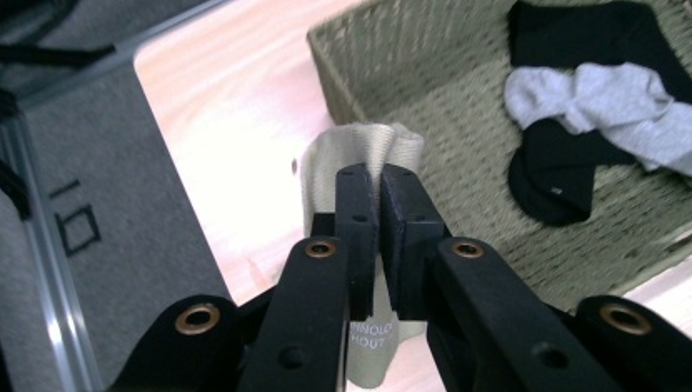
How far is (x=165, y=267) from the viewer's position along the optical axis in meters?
0.996

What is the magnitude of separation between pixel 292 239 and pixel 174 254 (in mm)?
783

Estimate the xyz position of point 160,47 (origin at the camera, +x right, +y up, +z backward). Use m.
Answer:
(-0.214, 0.171, -0.416)

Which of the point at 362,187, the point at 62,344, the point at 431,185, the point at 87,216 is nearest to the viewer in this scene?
the point at 362,187

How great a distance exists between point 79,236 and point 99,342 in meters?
0.305

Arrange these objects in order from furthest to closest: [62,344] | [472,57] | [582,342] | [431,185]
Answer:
[62,344], [472,57], [431,185], [582,342]

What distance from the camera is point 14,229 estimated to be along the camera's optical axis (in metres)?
1.055

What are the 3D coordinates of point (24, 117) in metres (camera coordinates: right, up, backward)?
(-1.014, 0.247, -1.140)

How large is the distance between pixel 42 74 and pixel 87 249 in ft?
2.024

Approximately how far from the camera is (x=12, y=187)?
1.031 meters

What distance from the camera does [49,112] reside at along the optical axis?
44.75 inches

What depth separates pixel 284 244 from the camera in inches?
13.92

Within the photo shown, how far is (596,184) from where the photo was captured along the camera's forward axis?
1.113 ft

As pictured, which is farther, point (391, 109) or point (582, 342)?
point (391, 109)

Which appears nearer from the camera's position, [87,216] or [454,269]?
[454,269]

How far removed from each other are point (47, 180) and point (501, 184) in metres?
1.278

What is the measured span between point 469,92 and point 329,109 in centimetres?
14.5

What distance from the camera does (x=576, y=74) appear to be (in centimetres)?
35.4

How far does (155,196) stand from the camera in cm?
104.6

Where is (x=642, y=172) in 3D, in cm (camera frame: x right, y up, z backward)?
(28.2, 2.2, -33.8)

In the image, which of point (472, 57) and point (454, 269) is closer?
point (454, 269)

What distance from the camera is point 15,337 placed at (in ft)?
3.215

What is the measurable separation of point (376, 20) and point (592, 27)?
0.798 ft
